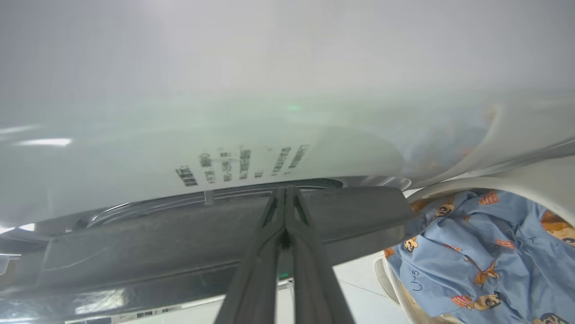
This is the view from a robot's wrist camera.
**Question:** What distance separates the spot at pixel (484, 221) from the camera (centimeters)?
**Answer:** 25.4 cm or so.

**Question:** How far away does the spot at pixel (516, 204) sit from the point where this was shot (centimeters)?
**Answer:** About 22.1 cm from the camera.

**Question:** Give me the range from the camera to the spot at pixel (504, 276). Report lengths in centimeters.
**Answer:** It's roughly 25.0 cm from the lens.

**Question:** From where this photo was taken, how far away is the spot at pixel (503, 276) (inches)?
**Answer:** It's roughly 9.9 in from the lens.

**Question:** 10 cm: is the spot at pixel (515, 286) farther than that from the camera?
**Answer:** yes

